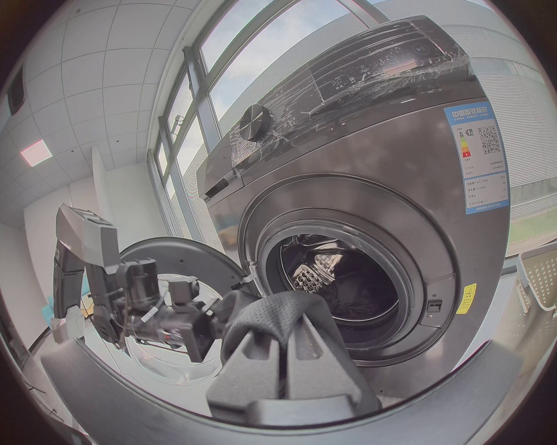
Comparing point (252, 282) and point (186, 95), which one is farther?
point (186, 95)

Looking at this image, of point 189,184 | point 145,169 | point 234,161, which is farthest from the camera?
point 145,169

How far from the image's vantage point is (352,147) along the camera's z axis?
0.149 metres

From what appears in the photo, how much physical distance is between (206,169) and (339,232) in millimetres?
349

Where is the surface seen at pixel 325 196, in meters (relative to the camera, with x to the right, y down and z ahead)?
(0.064, -0.035, 0.202)

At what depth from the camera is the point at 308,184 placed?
20.7cm

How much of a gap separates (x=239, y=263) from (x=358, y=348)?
36.7 centimetres

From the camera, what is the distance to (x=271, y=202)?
0.864ft

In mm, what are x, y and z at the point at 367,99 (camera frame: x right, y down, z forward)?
(91, -128, 115)

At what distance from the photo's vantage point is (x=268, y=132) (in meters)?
0.201

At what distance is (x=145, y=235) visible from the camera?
274.9 centimetres

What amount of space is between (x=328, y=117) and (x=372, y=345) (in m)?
0.401

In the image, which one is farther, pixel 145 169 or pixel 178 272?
pixel 145 169

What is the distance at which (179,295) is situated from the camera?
0.519 feet

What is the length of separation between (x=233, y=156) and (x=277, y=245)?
20.0cm

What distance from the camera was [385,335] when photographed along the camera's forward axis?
19.9cm

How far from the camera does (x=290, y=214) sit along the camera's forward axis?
253mm

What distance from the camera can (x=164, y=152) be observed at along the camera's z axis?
2.291m

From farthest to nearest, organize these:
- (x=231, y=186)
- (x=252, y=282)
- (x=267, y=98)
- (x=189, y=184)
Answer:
(x=189, y=184) → (x=252, y=282) → (x=231, y=186) → (x=267, y=98)

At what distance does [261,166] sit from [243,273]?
0.914ft

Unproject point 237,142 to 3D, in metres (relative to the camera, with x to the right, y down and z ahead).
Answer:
(-0.078, -0.148, 0.253)

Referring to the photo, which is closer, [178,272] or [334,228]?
[334,228]

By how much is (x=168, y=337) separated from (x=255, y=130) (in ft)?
1.033
